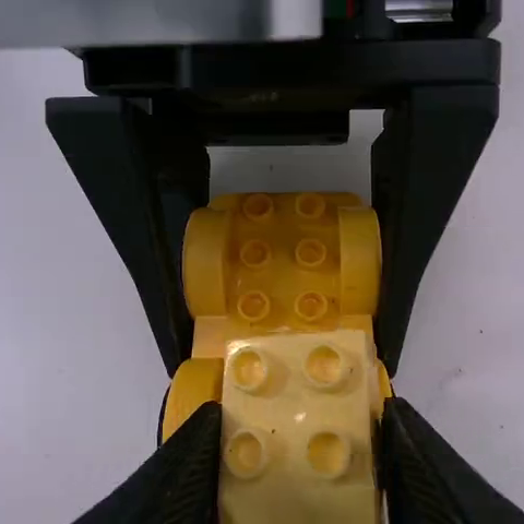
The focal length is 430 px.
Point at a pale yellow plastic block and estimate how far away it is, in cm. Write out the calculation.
Pixel: (300, 393)
Edges: (223, 426), (374, 426)
Span in pixels = 374 - 223 = 151 px
Actual span ≈ 3.1 cm
Distance from the camera = focal length * actual span / span in pixels = 430 * 3.1 / 151 = 8.8 cm
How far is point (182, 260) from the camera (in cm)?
11.5
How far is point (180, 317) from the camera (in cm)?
11.6
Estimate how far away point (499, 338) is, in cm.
14.1
